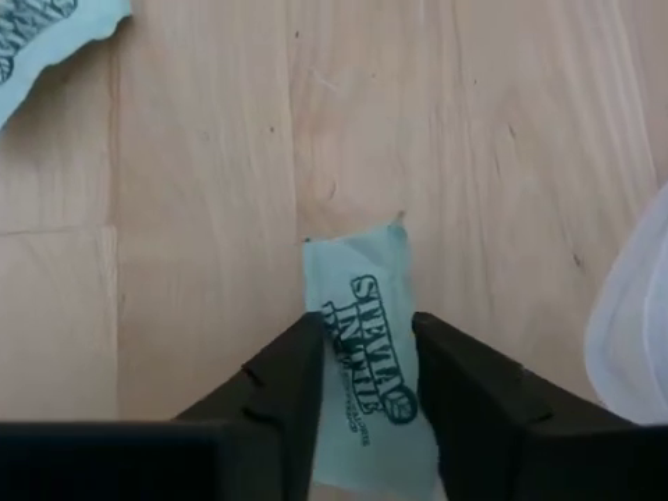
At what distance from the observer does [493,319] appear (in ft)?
0.352

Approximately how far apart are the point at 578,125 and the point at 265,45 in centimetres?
8.2

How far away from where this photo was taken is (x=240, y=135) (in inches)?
4.44

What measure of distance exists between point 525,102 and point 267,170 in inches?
2.64

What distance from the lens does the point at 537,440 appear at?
55 mm

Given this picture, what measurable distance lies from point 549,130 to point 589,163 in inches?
0.50

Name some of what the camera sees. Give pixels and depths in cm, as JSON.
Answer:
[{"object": "Raw packet", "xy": [363, 365], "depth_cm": 9.4}]

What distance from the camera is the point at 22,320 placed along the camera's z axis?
0.106m

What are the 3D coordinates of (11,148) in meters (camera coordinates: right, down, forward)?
(-0.083, -0.026, 0.112)

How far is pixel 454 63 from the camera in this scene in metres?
0.116

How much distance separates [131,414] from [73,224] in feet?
0.159

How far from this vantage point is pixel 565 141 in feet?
0.372

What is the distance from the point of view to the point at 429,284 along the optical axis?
0.108 metres

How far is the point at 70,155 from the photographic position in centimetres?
11.2

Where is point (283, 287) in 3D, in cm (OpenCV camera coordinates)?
(-1.2, 0.9, 10.8)
